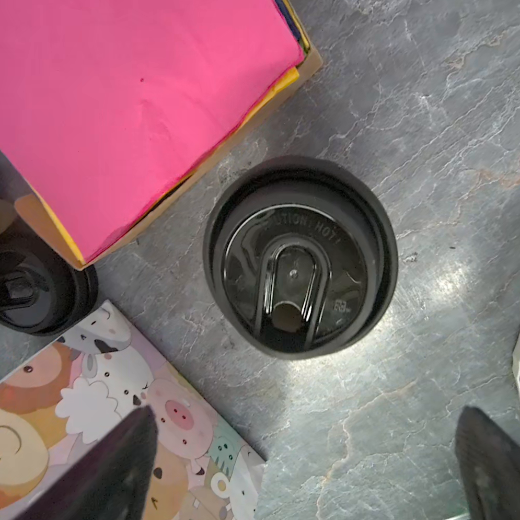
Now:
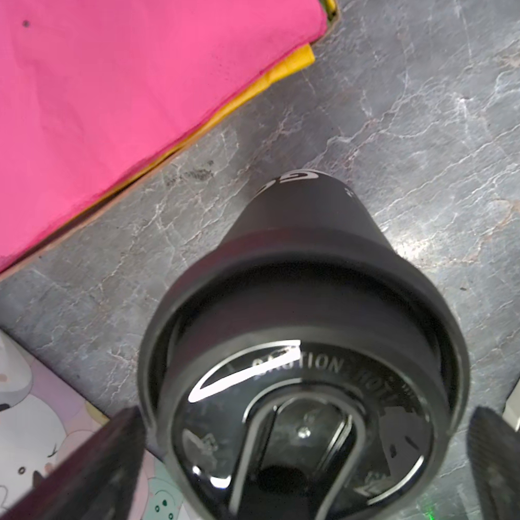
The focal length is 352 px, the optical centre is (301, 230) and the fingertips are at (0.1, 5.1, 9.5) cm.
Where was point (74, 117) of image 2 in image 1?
[166, 130]
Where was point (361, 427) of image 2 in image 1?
[324, 264]
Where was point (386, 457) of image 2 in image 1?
[344, 291]
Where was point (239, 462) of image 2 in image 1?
[258, 293]
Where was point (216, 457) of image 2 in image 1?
[244, 288]
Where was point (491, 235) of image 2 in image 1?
[467, 199]
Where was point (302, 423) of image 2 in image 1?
[292, 267]
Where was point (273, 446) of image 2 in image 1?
[278, 287]
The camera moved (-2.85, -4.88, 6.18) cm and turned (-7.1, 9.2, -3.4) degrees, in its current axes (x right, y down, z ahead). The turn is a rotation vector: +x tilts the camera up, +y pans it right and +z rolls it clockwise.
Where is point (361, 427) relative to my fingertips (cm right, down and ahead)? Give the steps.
Match in image 1: (324, 264)
Lens distortion: small
With the camera's turn undone = (324, 264) rotated by (7.1, -9.2, 3.4) degrees = (267, 220)
Parallax in y = 220 - 427 = -207 px
Pixels from centre = 220 - 230 = -10 px
Depth = (focal length × move down - pixels from centre × move ahead) / parallax = (352 × (-4.88) - (-10) × 6.18) / (-207) = (-1717.76 - (-61.8)) / (-207) = -1655.96 / (-207) = 8.0 cm
Right of the camera ≈ 1.4 cm
Down from the camera ≈ 4.2 cm
From the fingertips = (right, down, depth) - fingertips = (1.4, 4.2, 8.0) - (0.1, 5.1, 9.5) = (1.3, -0.9, -1.5) cm
If I closed now, would that point be between the fingertips? maybe
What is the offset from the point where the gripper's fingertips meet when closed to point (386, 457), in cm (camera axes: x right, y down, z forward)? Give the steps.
Match in image 1: (344, 291)
Lens distortion: small
With the camera's turn undone = (344, 291) rotated by (7.1, -9.2, 3.4) degrees = (285, 247)
Parallax in y = 247 - 457 = -210 px
Pixels from centre = 247 - 230 = 17 px
Depth = (focal length × move down - pixels from centre × move ahead) / parallax = (352 × (-4.88) - 17 × 6.18) / (-210) = (-1717.76 - 105.06) / (-210) = -1822.82 / (-210) = 8.7 cm
Right of the camera ≈ 2.1 cm
Down from the camera ≈ 5.2 cm
From the fingertips = (right, down, depth) - fingertips = (2.1, 5.2, 8.7) - (0.1, 5.1, 9.5) = (2.0, 0.1, -0.8) cm
If I closed now, would that point be between the fingertips? maybe
